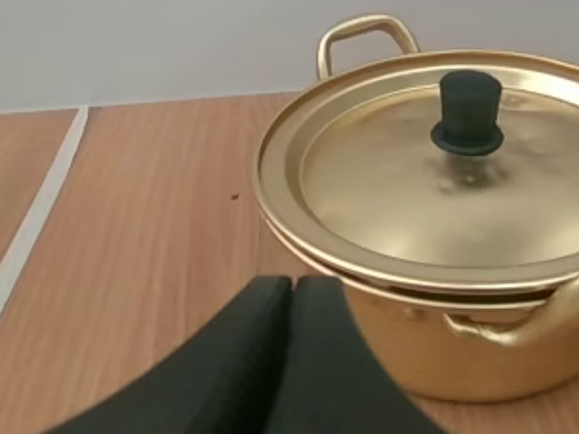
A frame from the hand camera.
the black knob @ (467, 109) measured width: 2.1 cm.
length (the black knob @ (467, 109)): 3.2 cm.
the gold pot @ (486, 240) depth from viewpoint: 24.2 cm.
